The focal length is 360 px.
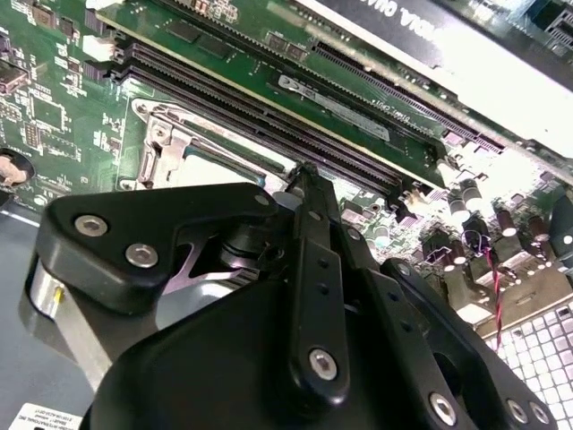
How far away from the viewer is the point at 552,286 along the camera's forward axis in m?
0.169

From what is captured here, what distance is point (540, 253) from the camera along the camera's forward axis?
17.7cm

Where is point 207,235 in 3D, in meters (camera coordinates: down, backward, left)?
(0.006, -0.100, 0.022)

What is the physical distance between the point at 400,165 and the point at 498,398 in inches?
3.13

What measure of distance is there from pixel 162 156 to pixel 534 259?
0.637 ft

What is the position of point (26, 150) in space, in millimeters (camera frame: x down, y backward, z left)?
(-35, -202, 149)

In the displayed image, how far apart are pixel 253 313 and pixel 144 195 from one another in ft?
0.135

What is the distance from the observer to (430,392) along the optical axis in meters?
0.068

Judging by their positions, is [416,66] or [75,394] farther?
[75,394]

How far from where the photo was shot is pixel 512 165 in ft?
0.527

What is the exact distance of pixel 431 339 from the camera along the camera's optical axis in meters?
0.105

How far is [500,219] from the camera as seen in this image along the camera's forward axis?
0.177 metres

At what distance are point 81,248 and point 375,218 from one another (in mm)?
155

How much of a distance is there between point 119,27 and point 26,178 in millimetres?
147

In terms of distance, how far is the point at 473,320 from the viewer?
0.647 ft

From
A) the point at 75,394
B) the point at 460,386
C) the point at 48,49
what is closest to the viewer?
the point at 460,386

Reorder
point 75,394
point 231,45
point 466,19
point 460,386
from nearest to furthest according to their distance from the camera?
point 466,19 → point 460,386 → point 231,45 → point 75,394

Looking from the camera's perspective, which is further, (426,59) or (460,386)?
(460,386)

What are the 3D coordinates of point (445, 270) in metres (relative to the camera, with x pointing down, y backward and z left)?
(0.032, -0.198, -0.090)

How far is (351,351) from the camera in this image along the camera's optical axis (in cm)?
8.1

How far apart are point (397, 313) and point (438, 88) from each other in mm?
53

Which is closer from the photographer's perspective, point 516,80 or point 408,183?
point 516,80

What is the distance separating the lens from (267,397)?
62 millimetres
